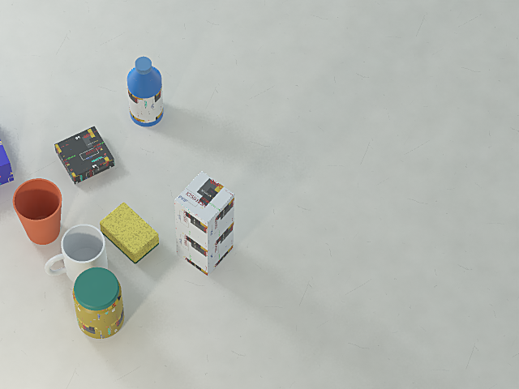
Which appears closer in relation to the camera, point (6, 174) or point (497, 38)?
point (6, 174)

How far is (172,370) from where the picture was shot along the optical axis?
109.11 inches

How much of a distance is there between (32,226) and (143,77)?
336mm

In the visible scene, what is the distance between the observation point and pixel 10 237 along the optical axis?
2886 mm

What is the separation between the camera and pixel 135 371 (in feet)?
9.084

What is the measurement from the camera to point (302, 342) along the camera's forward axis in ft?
9.196

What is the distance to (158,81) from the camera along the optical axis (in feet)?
9.537

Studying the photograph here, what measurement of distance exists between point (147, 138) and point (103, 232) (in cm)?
21.7

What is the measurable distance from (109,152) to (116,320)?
1.143 ft

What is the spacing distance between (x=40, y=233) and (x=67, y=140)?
21.1 cm

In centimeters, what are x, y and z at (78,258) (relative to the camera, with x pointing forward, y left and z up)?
(286.5, 32.3, -11.3)

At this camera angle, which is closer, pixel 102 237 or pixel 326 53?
pixel 102 237

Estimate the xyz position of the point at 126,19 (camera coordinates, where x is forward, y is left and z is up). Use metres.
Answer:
(3.119, 0.259, 0.340)

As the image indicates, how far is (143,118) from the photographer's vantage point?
117.24 inches

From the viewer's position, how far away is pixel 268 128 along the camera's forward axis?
300.9 centimetres

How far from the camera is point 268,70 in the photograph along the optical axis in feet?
10.076

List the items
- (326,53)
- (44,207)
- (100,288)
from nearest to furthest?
(100,288), (44,207), (326,53)
